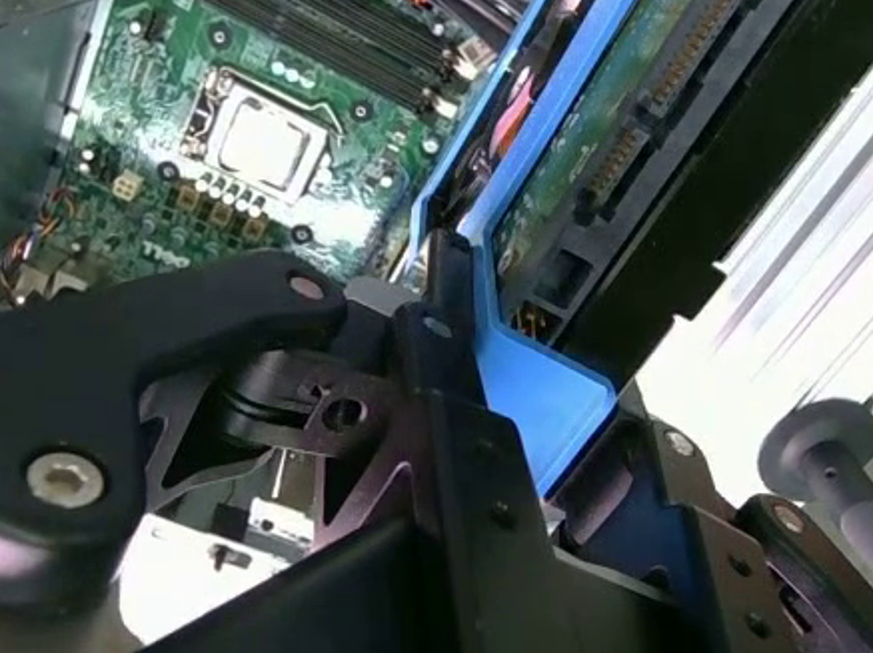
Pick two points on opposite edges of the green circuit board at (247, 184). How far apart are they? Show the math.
Real span ≈ 17.2 cm
Edges: (84, 101), (392, 258)
Span in the image = √((392 - 84)² + (258 - 101)²) = 346 px
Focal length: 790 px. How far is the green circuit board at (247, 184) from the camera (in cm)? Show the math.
Depth = focal length · real span / span in the image = 790 · 17.2 / 346 = 39.3 cm
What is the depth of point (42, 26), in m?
0.326
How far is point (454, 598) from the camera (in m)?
0.070
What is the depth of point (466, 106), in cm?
39.1
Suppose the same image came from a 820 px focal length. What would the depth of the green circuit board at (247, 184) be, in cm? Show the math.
Depth = focal length · real span / span in the image = 820 · 17.2 / 346 = 40.8 cm
